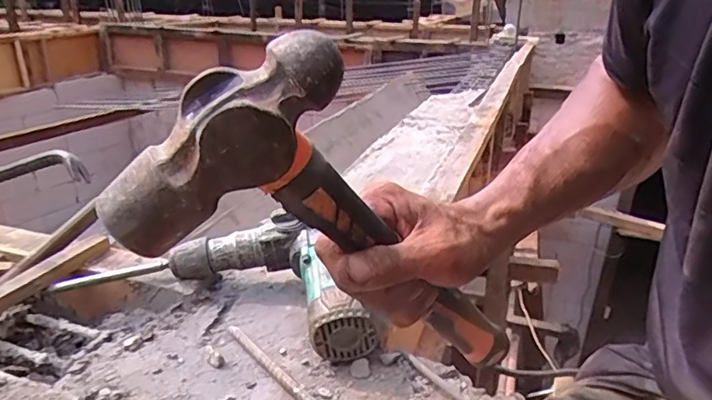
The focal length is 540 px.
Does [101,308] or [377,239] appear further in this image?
[101,308]

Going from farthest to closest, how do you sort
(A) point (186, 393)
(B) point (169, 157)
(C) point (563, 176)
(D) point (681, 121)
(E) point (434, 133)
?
1. (E) point (434, 133)
2. (A) point (186, 393)
3. (C) point (563, 176)
4. (D) point (681, 121)
5. (B) point (169, 157)

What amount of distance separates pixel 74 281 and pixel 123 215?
0.607 meters

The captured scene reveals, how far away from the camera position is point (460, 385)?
1.980ft

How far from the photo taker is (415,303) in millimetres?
336

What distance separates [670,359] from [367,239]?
19.4 cm

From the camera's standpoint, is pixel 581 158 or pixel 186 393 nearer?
pixel 581 158

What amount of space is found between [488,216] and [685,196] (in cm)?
11.4

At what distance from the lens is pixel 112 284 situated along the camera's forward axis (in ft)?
2.482

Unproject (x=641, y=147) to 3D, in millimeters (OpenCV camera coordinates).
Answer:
(216, -40, 411)

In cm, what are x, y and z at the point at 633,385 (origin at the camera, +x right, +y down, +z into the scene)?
(19.9, 13.3, 39.0)

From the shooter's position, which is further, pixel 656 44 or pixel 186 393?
pixel 186 393

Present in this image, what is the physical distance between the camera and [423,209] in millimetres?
330

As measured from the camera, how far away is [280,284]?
31.14 inches

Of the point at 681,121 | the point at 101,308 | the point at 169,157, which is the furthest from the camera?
the point at 101,308

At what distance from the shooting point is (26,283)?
2.371 feet

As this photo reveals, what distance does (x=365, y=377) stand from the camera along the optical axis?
609 mm

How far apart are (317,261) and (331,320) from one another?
95 millimetres

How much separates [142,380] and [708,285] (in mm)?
548

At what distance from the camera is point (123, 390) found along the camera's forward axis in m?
0.580

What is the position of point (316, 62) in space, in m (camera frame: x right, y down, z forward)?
(-0.016, -0.055, 0.218)

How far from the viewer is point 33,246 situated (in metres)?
0.851
